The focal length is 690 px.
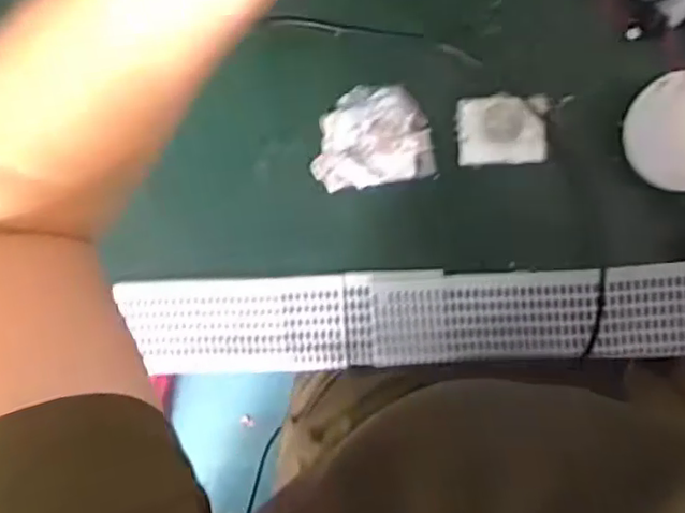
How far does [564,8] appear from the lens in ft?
1.225

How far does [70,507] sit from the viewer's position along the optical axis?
189 millimetres

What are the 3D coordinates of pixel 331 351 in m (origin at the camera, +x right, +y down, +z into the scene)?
(-0.007, 0.056, 0.408)

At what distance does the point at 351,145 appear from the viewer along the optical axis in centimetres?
39.5

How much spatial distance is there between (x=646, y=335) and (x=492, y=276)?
9.1 cm

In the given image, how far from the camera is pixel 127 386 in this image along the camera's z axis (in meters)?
0.240

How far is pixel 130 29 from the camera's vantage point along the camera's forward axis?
0.735 feet

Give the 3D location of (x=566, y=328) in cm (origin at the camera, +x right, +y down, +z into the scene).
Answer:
(12.7, 4.1, 39.2)

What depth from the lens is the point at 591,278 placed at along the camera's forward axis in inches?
14.89

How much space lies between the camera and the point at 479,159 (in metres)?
0.390

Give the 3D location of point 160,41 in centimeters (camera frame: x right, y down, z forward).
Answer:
(-6.0, -7.1, 22.7)

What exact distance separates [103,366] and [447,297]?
215 millimetres

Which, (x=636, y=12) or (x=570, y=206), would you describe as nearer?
(x=636, y=12)

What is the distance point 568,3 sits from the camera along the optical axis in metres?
0.372

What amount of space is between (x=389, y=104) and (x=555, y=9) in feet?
0.337

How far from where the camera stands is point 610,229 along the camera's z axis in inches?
15.68

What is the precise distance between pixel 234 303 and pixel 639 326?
23.0 cm

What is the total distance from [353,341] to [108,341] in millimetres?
183
